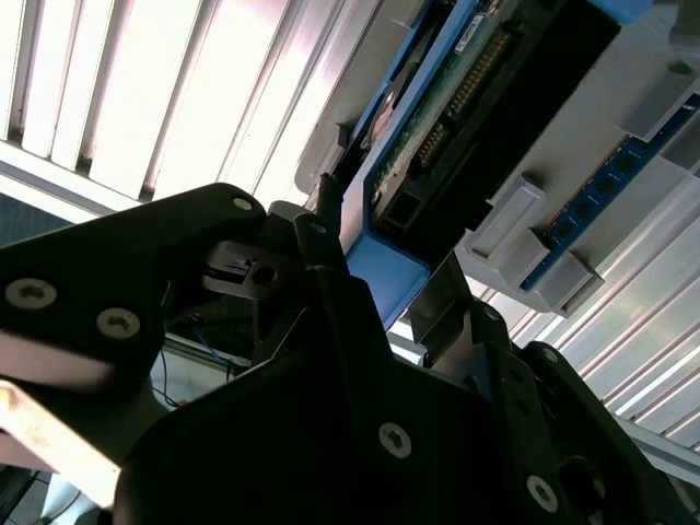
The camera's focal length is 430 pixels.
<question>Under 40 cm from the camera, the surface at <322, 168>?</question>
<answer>Yep</answer>
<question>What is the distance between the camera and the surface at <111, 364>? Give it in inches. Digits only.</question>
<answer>2.4</answer>
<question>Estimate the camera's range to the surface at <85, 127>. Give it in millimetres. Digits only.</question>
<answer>253</answer>
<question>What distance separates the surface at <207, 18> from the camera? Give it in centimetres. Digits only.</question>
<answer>22.2</answer>
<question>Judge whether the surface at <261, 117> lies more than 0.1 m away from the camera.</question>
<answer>Yep</answer>
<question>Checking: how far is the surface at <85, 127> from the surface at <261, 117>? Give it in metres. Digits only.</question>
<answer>0.105</answer>
